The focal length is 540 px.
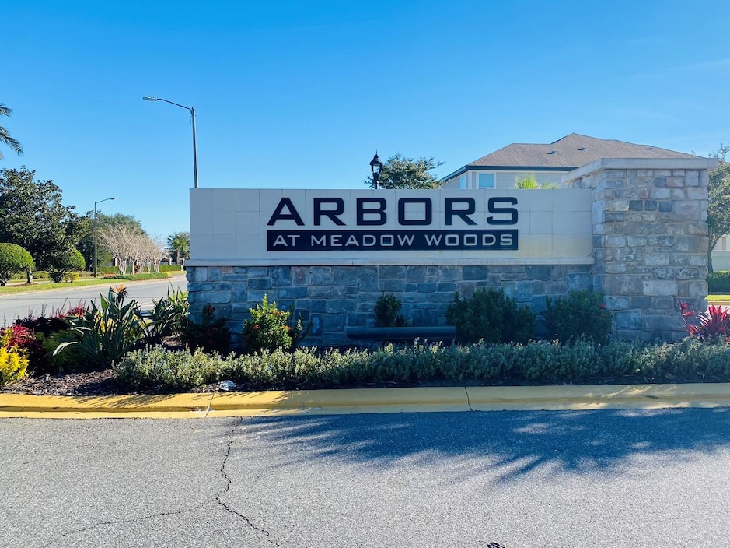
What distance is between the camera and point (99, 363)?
776 centimetres

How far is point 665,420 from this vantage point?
5724mm

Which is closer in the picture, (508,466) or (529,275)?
(508,466)

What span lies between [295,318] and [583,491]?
6285mm

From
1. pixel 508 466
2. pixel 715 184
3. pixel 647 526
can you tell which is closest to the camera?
pixel 647 526

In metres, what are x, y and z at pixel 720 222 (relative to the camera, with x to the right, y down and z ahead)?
(16.11, -2.34, 24.01)

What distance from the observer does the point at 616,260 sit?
9339 mm

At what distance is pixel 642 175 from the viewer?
30.4 ft

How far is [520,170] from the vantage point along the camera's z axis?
3045 centimetres

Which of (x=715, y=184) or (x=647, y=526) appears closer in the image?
(x=647, y=526)

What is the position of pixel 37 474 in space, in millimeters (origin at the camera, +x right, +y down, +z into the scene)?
(-2752, 1684, 4550)

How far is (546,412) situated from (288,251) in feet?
17.6

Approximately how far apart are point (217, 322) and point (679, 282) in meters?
8.04

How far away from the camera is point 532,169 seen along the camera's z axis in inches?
1195

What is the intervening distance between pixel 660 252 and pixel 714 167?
162 centimetres

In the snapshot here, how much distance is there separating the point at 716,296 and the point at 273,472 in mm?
21133

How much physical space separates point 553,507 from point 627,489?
0.73 m

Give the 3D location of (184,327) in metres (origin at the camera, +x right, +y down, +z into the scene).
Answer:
(-2.95, 0.87, 8.82)

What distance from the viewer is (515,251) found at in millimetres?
9793

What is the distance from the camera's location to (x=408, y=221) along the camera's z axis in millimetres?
9735

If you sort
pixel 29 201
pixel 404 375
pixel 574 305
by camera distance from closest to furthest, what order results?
pixel 404 375
pixel 574 305
pixel 29 201

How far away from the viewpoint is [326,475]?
4.43 m

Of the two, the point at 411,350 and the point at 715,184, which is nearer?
the point at 411,350
